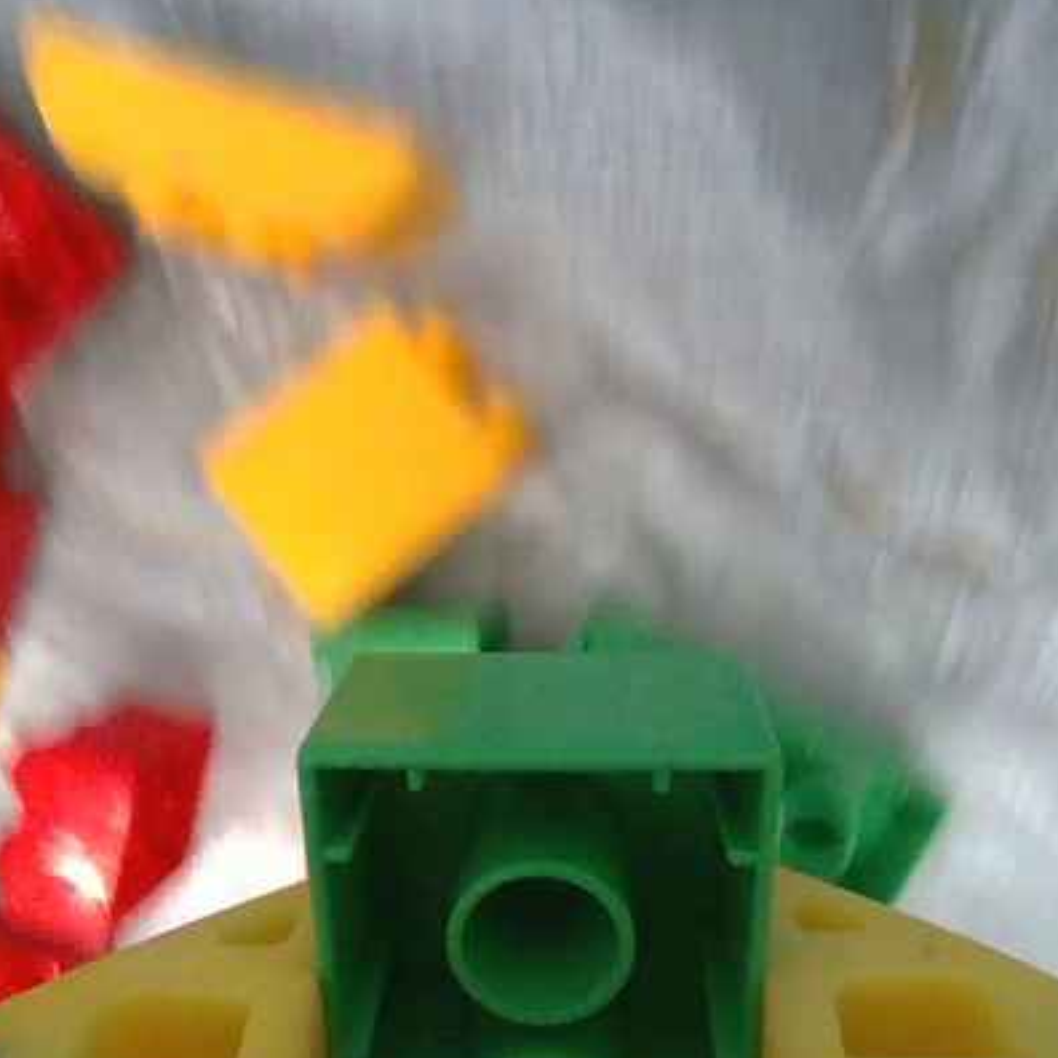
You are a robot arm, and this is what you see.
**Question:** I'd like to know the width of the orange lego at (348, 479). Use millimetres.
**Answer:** 44

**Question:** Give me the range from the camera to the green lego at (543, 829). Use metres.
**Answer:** 0.071

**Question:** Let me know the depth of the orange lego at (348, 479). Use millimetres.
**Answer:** 158

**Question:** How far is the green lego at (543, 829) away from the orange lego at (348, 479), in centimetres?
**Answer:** 9.5

